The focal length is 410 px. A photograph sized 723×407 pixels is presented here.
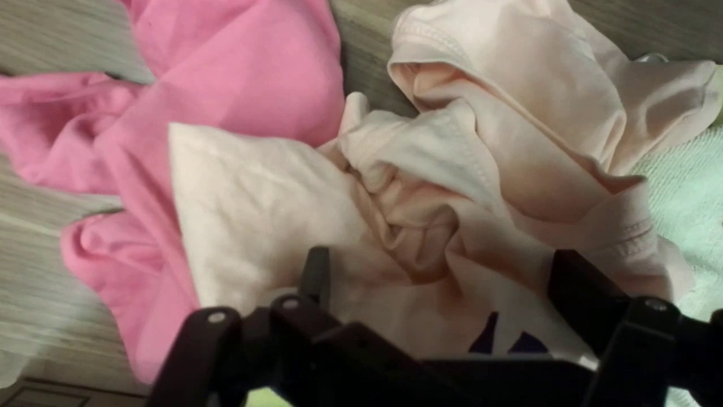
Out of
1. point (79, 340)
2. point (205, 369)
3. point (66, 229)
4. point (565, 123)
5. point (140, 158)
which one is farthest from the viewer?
point (79, 340)

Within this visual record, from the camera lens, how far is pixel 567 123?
20.3 cm

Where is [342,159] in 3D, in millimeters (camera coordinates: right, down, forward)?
(-9, -21, 185)

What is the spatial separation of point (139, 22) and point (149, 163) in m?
0.072

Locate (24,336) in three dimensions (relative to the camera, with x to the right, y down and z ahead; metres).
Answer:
(-0.204, 0.079, 0.249)

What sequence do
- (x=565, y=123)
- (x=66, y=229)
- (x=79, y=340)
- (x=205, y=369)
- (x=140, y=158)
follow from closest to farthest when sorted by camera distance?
(x=205, y=369) < (x=140, y=158) < (x=565, y=123) < (x=66, y=229) < (x=79, y=340)

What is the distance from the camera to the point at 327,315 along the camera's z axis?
110 mm

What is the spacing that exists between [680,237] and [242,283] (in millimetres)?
244

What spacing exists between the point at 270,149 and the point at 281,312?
0.225 feet

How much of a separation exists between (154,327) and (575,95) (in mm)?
223

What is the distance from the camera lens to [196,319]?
106 mm

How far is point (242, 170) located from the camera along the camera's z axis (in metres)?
0.151

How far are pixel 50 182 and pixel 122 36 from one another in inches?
3.88

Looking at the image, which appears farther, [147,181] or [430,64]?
[430,64]

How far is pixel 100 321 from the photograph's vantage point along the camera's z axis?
0.252 meters

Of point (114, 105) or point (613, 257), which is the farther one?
point (114, 105)

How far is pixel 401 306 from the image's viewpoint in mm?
163

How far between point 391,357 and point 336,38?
7.16 inches

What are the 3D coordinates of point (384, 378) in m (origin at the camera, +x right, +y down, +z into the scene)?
(0.004, 0.034, 0.080)

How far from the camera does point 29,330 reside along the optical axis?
0.249 meters

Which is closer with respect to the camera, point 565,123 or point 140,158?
point 140,158

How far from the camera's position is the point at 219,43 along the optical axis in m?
0.169

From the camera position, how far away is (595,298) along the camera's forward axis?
0.130 m
